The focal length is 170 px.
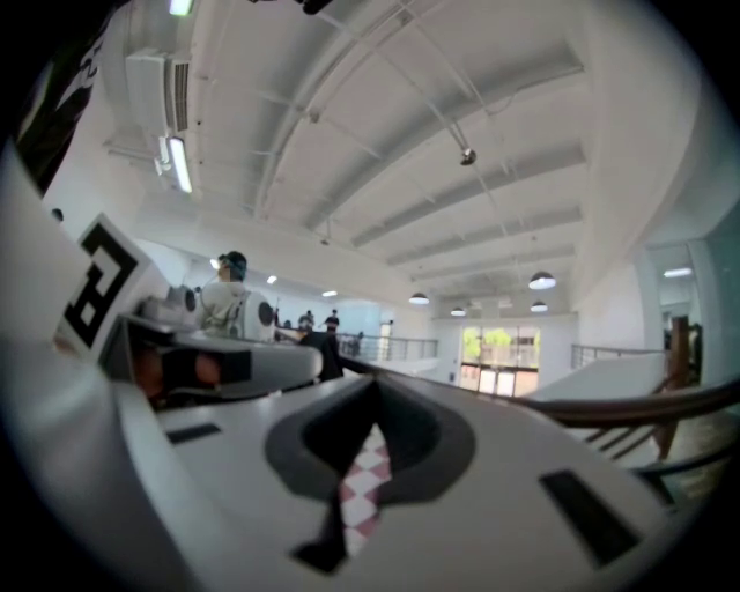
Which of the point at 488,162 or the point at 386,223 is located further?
the point at 386,223

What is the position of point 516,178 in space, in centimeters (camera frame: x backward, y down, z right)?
(-205.7, -185.8, 230.9)

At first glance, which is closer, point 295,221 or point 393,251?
point 295,221

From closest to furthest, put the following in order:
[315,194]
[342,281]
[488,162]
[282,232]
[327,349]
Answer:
[327,349] < [488,162] < [315,194] < [282,232] < [342,281]

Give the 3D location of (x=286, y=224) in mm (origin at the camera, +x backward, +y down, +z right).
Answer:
(-4066, -1758, -2291)

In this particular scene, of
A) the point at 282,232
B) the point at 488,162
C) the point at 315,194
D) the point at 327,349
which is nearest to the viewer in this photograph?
the point at 327,349

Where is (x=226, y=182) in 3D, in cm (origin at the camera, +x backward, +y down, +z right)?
(-253.3, -224.7, -301.5)

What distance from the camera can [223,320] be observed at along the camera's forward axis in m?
0.92

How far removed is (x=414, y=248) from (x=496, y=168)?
3.18 metres

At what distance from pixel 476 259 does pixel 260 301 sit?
17.890 ft

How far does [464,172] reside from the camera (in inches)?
94.65

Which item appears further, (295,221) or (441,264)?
(441,264)

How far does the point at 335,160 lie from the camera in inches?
94.50

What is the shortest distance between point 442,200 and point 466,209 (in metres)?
0.59

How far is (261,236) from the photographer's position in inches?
150.30

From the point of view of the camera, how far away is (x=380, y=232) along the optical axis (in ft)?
14.42

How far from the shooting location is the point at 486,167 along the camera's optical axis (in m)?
2.16

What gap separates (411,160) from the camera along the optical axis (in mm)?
2089

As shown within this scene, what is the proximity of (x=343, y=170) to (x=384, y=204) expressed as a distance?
3.852 ft

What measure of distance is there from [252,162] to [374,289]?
4496mm

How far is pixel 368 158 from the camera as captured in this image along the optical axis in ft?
7.82

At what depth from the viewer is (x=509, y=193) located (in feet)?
7.98

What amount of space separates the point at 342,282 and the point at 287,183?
2951 mm
